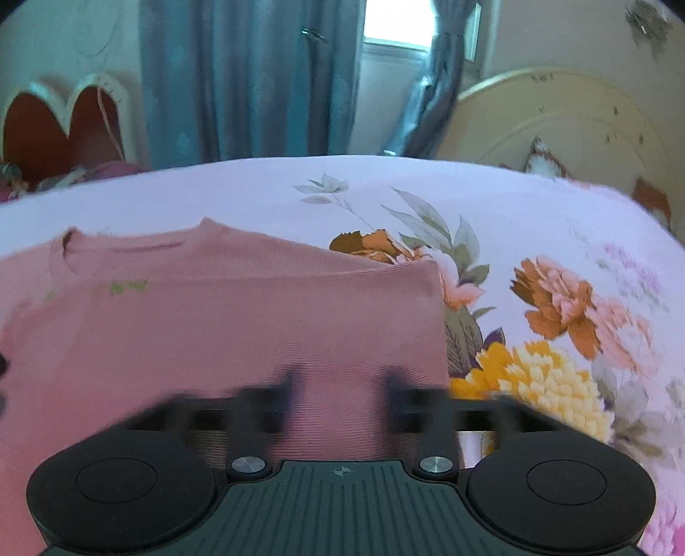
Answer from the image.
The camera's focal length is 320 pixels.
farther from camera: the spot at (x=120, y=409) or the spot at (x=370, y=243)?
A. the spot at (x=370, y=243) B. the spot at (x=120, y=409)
A
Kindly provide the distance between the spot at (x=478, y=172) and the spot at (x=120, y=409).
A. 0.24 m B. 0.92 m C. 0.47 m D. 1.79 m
C
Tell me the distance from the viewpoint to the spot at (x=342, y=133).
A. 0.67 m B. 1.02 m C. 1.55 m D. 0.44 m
B
